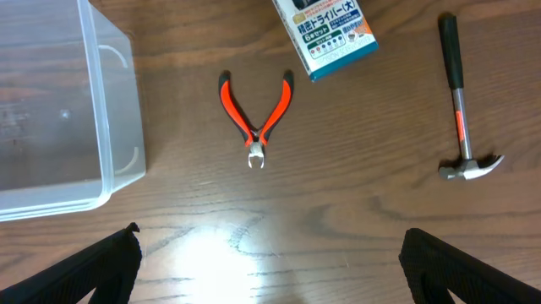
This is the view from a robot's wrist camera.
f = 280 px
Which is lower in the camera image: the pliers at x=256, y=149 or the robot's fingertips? In the camera image, the robot's fingertips appear lower than the pliers at x=256, y=149.
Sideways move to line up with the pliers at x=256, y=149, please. About 0.014 m left, I think.
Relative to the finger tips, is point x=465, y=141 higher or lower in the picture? In the picture, point x=465, y=141 appears higher than the finger tips.
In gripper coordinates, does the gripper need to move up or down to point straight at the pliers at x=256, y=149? Shift down.
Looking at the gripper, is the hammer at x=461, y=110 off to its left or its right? Right, as far as I can tell.
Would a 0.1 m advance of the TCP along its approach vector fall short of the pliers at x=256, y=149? Yes
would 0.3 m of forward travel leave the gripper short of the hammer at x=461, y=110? No
